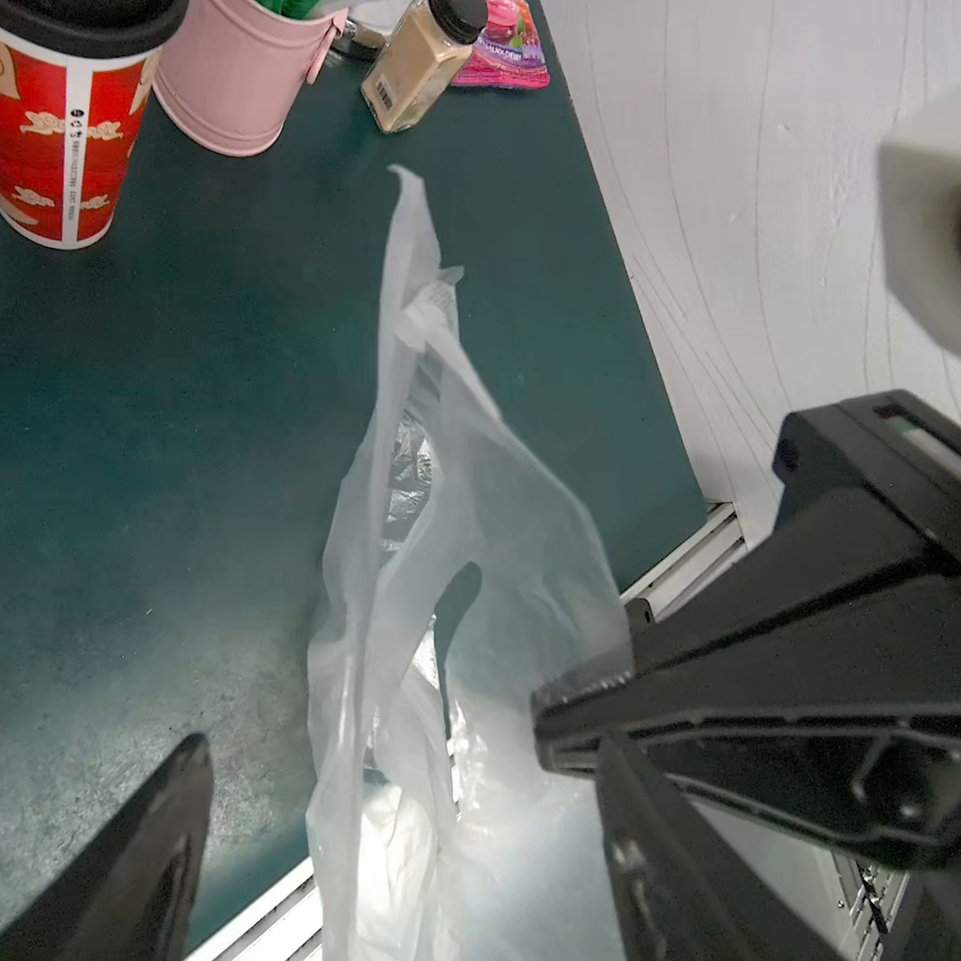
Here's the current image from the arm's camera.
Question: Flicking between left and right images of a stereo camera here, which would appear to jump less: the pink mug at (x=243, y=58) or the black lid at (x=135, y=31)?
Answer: The pink mug.

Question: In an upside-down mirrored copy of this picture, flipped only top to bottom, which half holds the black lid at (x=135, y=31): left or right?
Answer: Left.

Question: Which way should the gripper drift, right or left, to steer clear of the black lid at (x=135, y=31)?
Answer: Right.

